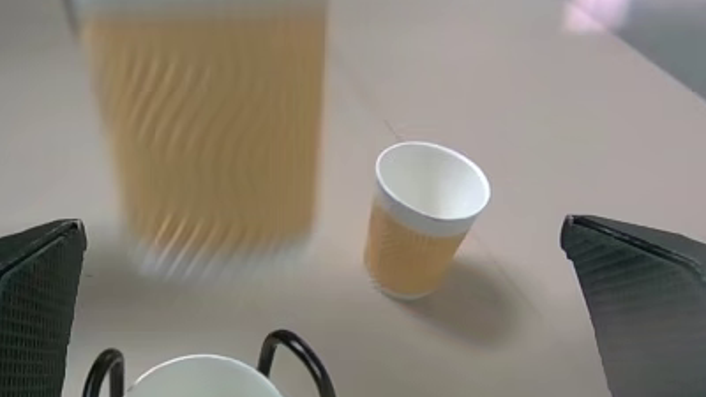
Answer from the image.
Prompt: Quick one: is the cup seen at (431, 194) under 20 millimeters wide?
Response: Nope.

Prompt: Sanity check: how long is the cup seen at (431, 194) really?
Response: Taking its longest dimension, the cup seen at (431, 194) measures about 10.1 centimeters.

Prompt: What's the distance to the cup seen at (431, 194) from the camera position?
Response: From the lens, the cup seen at (431, 194) is about 45.7 centimeters away.

